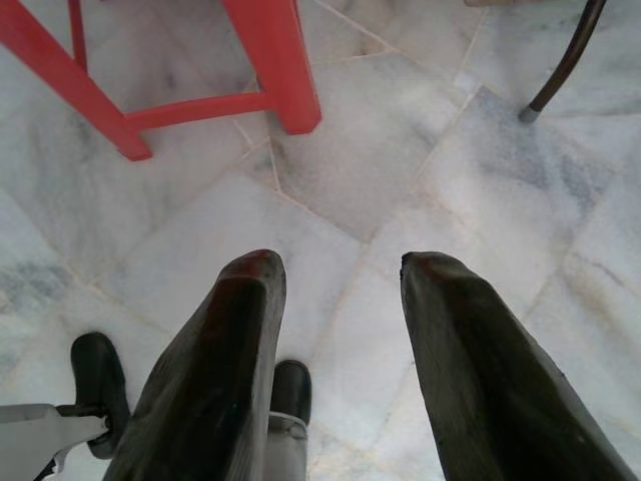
> how far is the point at x=585, y=150 from the dark thin leg @ x=569, y=65 in real life
Around 6.7 in
> If you measured straight from the point at x=535, y=114 to the point at x=227, y=196 with a ruler, what would you get?
Around 20.8 in
> Can you measure the point at x=76, y=292 to the point at x=345, y=460?
Around 19.9 in
> Work out how far the point at x=27, y=176 is from the camera's viewpoint.
Around 26.3 in
> Are the camera and the dark thin leg @ x=569, y=65 separated by more than 10 in?
Yes
